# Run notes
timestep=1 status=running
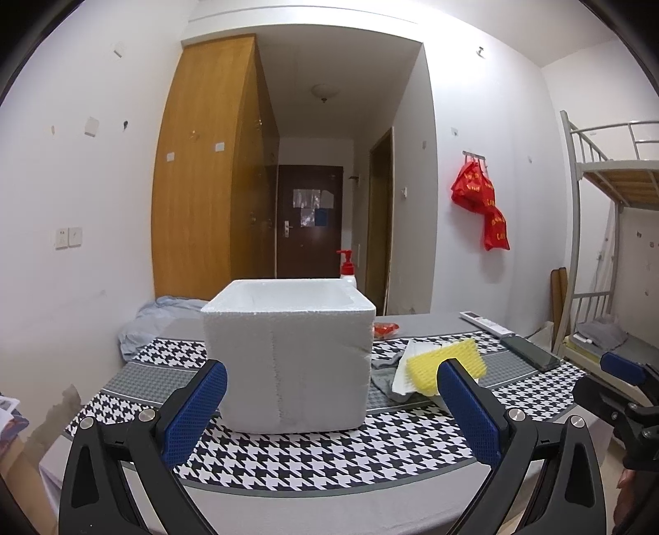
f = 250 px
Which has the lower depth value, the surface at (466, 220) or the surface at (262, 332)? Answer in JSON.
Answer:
{"answer": "surface at (262, 332)"}
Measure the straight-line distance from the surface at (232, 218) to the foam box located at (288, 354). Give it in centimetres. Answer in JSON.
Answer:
{"answer_cm": 145.5}
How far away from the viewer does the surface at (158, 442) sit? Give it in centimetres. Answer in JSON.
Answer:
{"answer_cm": 5.5}
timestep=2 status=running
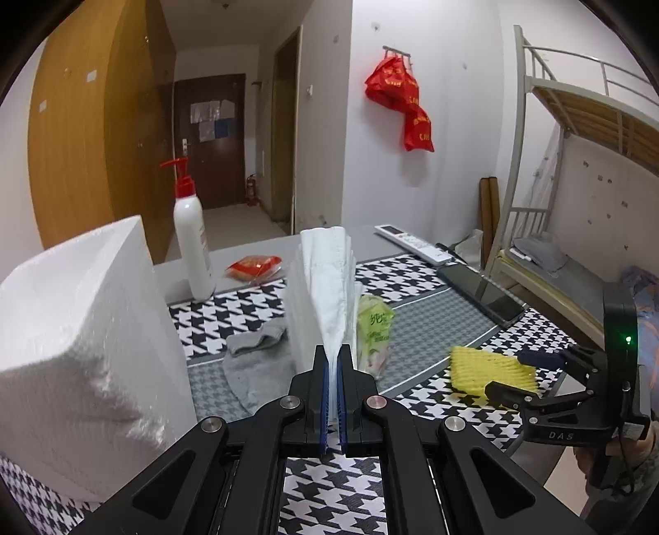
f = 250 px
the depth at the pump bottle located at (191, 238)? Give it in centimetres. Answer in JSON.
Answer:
{"answer_cm": 28.4}
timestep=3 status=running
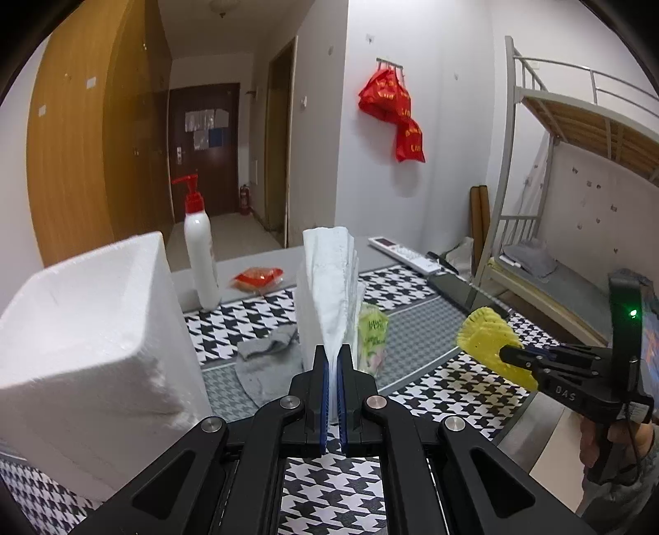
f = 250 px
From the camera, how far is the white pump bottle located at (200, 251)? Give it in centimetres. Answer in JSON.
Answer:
{"answer_cm": 31.2}
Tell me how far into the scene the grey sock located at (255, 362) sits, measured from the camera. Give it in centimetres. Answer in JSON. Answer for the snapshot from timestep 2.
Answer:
{"answer_cm": 24.0}
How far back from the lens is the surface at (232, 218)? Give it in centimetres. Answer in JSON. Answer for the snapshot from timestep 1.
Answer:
{"answer_cm": 148.6}
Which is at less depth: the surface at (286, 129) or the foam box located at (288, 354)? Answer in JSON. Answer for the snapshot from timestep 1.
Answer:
{"answer": "foam box located at (288, 354)"}
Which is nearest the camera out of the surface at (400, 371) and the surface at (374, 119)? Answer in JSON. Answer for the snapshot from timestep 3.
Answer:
{"answer": "surface at (400, 371)"}
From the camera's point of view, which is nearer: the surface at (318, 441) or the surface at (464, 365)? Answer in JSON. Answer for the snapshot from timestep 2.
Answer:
{"answer": "surface at (318, 441)"}
